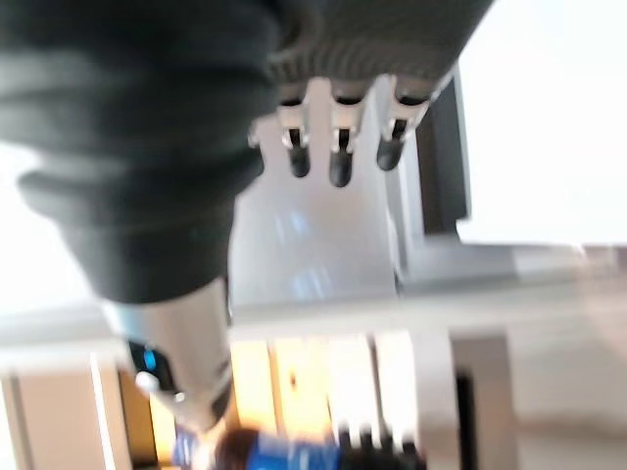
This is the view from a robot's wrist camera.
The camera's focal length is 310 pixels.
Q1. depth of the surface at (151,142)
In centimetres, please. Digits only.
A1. 4.7

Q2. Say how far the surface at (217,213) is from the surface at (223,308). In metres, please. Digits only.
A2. 0.031

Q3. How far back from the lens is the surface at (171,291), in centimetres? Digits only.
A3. 6.6

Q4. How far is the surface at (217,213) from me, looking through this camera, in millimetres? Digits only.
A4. 61

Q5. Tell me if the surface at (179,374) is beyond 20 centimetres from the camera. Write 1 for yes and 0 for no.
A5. 0

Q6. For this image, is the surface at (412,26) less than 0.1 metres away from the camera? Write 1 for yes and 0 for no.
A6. 1

